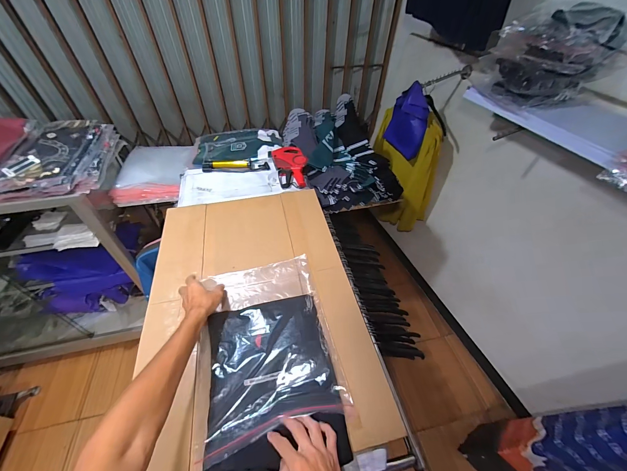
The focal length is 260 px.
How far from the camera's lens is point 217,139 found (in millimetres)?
1206

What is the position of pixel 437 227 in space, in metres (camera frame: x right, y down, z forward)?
(0.785, -0.051, 1.675)

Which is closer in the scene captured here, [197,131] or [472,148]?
[472,148]

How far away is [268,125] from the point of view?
202.1 centimetres

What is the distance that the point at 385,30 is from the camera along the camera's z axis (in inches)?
69.52

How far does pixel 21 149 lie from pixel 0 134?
119 millimetres

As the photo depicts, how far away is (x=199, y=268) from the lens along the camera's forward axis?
0.72 metres

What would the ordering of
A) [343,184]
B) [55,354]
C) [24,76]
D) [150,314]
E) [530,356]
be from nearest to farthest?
[150,314]
[343,184]
[530,356]
[55,354]
[24,76]

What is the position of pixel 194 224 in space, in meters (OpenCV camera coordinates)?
(-0.377, -0.034, 0.837)

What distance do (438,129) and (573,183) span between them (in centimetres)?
57.2

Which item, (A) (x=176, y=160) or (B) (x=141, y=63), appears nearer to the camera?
(A) (x=176, y=160)

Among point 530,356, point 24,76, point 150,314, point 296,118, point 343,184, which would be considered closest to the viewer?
point 150,314

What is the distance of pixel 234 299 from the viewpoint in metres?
0.66

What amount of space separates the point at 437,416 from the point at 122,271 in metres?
1.67

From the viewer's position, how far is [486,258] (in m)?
1.45

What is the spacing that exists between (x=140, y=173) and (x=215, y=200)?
546mm

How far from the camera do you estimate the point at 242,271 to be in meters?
0.72

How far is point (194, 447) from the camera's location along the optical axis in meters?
0.46

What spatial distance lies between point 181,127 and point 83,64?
23.51 inches

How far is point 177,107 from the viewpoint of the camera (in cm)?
185.2

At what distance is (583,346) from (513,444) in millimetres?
517

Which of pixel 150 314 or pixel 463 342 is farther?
pixel 463 342

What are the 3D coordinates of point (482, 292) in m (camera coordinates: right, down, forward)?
(0.949, 0.317, 1.478)
